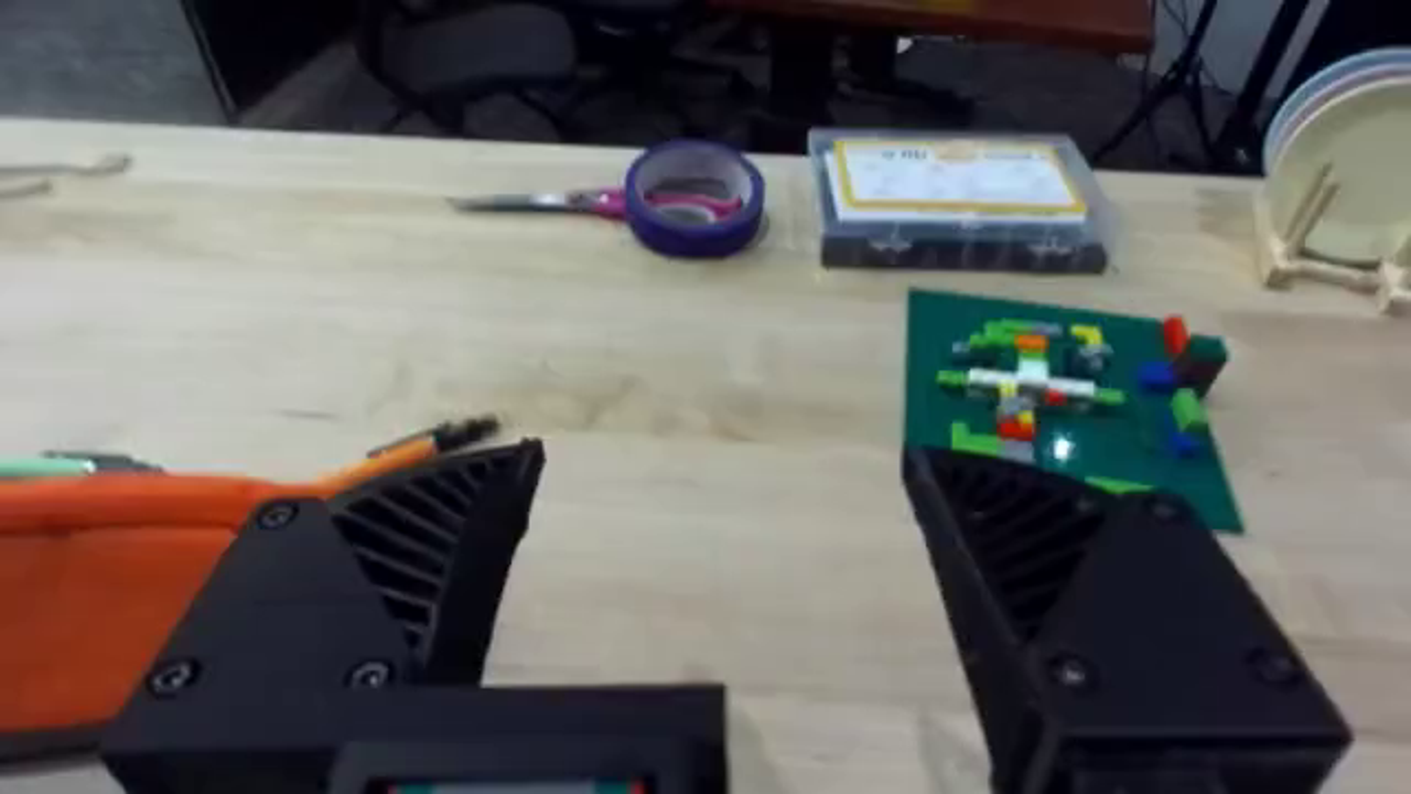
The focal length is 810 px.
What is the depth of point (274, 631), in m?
0.115
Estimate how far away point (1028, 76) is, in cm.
274.4
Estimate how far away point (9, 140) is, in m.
0.642
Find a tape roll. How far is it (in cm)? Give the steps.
Pixel: (677, 230)
Endpoints: (627, 198), (763, 198)
Span in pixels = 763 − 627 = 136 px
True span ≈ 9.2 cm
Depth = focal length × true span ÷ span in pixels = 810 × 9.2 ÷ 136 = 54.8 cm
